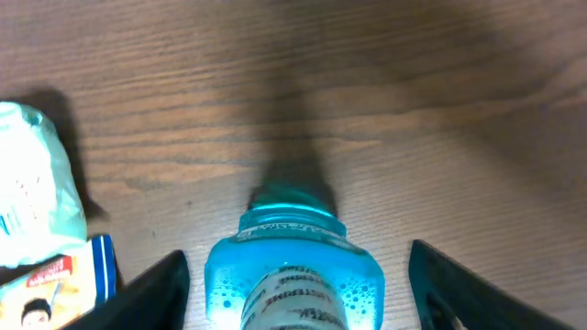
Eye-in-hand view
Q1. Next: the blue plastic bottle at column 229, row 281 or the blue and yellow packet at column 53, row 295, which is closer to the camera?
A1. blue plastic bottle

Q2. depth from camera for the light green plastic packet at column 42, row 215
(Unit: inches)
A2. 8.0

